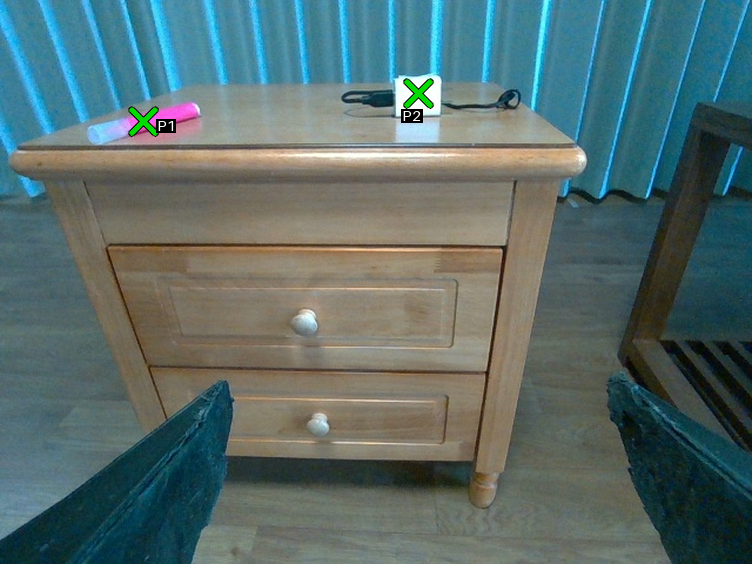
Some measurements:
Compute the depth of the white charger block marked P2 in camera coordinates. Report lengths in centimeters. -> It's 46.0 cm away.
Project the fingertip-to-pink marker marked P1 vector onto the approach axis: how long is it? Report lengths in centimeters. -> Something like 37.2 cm.
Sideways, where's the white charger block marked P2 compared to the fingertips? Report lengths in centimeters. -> My estimate is 3.2 cm right.
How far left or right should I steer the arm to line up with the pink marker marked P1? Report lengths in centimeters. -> Looks like 22.5 cm left.
